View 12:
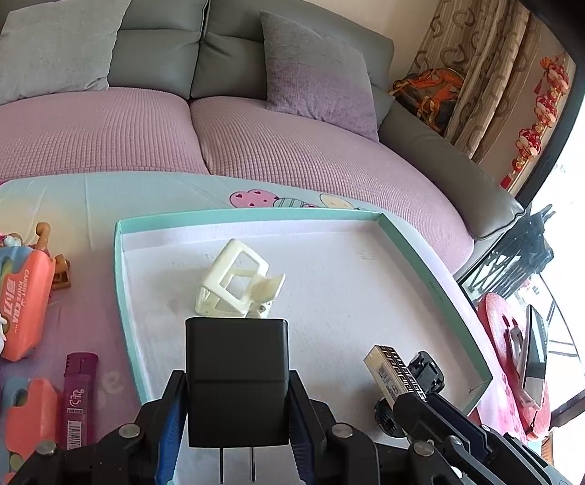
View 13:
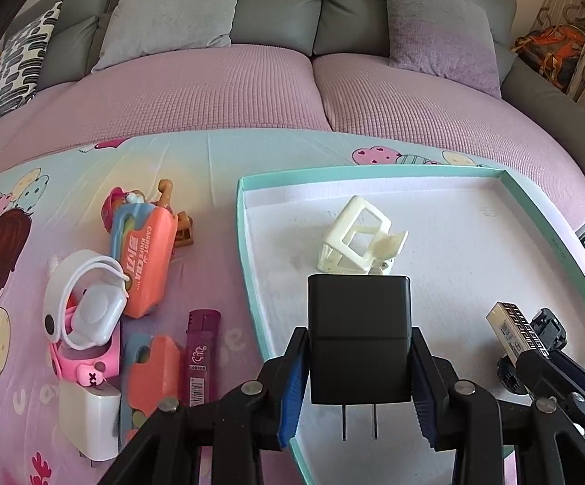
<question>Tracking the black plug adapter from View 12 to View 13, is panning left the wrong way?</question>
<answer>yes</answer>
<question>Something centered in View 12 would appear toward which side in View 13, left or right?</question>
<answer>right</answer>
